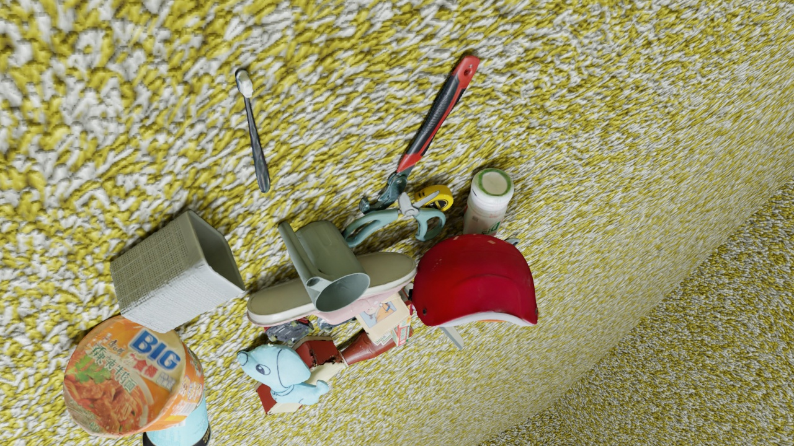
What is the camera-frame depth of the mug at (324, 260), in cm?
77.6
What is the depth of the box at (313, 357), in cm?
107.4
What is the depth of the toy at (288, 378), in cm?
97.7
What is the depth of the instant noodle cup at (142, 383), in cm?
74.2
